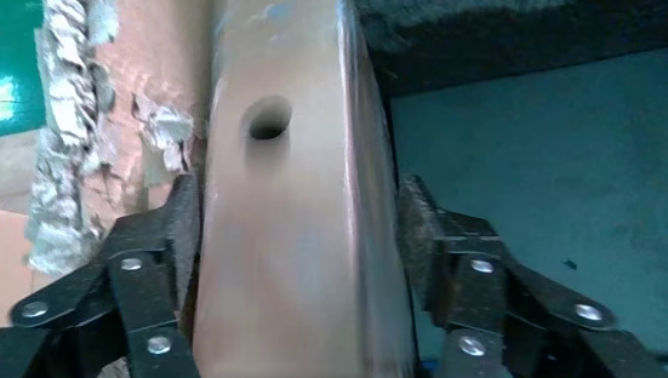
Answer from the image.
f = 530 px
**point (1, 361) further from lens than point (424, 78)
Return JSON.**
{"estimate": false}

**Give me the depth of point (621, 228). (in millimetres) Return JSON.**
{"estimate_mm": 314}

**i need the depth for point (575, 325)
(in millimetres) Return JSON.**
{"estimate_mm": 107}

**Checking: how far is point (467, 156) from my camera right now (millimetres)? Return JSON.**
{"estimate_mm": 337}

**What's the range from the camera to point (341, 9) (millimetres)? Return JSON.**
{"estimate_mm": 188}

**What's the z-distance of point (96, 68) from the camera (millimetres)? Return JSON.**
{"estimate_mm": 126}

